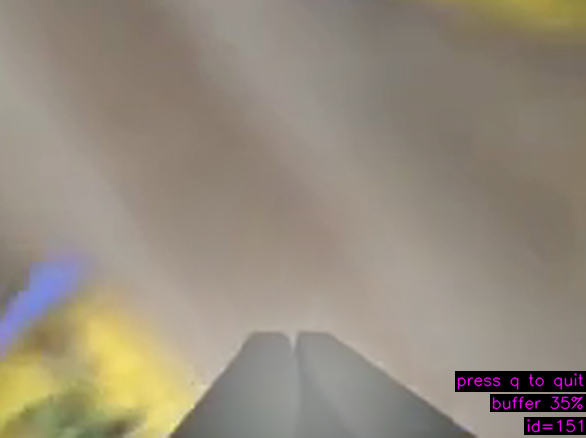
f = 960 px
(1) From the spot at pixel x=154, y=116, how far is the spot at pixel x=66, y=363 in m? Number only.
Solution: 0.065
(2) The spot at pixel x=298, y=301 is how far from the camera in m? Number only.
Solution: 0.235
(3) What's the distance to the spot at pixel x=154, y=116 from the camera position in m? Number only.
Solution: 0.236
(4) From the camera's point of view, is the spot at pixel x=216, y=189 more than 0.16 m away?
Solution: yes
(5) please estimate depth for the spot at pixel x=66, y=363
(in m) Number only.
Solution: 0.231
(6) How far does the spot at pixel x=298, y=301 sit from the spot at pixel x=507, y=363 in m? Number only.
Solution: 0.051
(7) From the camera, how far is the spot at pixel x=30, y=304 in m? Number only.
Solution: 0.239
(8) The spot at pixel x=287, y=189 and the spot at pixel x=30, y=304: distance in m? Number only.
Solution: 0.071
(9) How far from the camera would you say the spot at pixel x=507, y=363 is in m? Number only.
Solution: 0.231
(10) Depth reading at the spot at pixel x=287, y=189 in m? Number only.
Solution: 0.234
